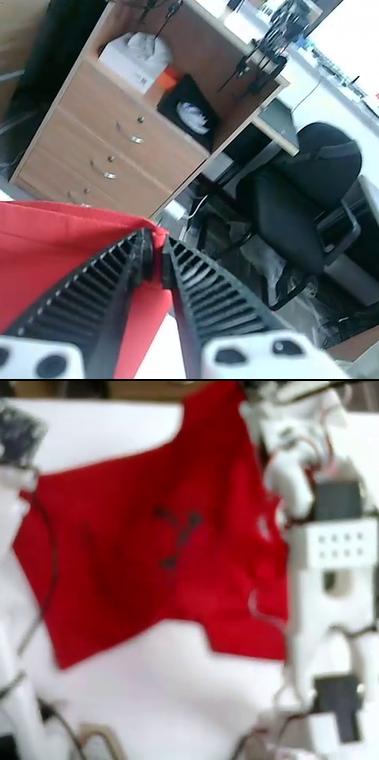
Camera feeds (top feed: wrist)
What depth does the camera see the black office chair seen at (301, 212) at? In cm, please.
Approximately 195.1 cm
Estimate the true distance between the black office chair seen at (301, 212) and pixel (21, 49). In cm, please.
Approximately 154.2 cm
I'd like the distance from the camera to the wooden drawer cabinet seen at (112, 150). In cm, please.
Approximately 122.1 cm
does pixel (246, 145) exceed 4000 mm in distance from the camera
No
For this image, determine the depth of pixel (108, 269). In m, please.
Approximately 0.108 m
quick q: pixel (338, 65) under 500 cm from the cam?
Yes
